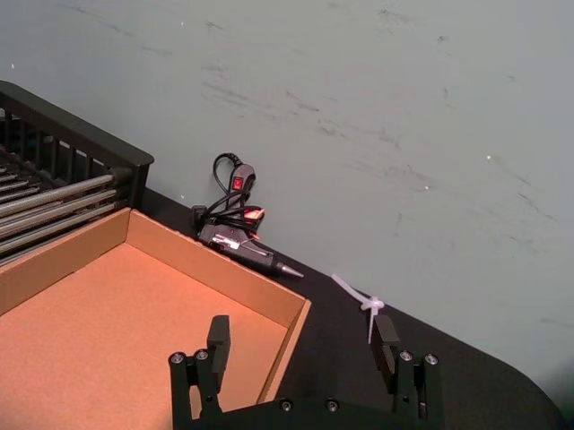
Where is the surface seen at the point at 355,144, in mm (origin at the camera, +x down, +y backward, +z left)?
(-79, -368, -69)

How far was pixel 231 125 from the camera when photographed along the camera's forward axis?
1.328 ft

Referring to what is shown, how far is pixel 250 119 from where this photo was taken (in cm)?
39.5

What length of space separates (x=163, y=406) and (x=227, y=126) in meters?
0.290

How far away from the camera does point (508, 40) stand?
0.983ft

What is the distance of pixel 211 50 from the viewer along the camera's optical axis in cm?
38.3

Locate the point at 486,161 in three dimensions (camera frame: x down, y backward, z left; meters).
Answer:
(-0.057, -0.338, -0.190)

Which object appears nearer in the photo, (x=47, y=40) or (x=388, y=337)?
(x=388, y=337)

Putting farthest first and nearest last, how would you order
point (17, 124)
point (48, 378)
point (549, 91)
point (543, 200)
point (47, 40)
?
point (47, 40)
point (17, 124)
point (543, 200)
point (549, 91)
point (48, 378)

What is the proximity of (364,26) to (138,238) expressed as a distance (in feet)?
0.983

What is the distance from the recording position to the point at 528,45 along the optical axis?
0.297 m

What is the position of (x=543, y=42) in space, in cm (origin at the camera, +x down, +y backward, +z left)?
(-14.9, -29.3, -21.2)

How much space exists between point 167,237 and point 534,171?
0.355 meters

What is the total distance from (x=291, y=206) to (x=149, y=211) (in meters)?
0.173

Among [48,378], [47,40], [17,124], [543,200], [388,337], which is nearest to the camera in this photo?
[388,337]

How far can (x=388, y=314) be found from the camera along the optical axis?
40.9 cm

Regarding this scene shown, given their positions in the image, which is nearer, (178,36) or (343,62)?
(343,62)

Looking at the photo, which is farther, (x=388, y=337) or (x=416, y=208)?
(x=416, y=208)

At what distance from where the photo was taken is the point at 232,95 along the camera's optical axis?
39.2 cm

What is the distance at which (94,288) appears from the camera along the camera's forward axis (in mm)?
295

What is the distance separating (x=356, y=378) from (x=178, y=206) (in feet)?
0.974

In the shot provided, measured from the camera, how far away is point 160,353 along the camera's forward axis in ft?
0.870

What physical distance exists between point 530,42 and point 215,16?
0.979ft
